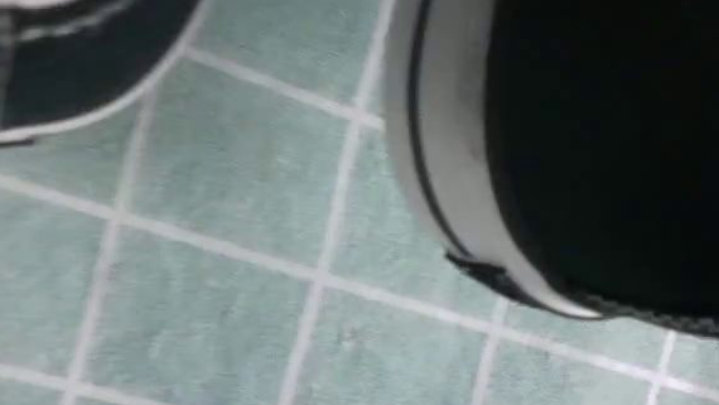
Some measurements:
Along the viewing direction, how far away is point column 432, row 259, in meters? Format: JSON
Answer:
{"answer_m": 0.276}
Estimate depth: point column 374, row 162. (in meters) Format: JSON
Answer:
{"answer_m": 0.270}
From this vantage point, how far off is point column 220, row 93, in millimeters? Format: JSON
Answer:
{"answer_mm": 258}
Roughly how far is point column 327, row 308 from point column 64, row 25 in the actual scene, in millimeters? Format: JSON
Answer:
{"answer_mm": 173}
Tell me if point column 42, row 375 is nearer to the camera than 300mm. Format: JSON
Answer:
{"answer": true}
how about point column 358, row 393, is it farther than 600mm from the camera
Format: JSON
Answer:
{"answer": false}
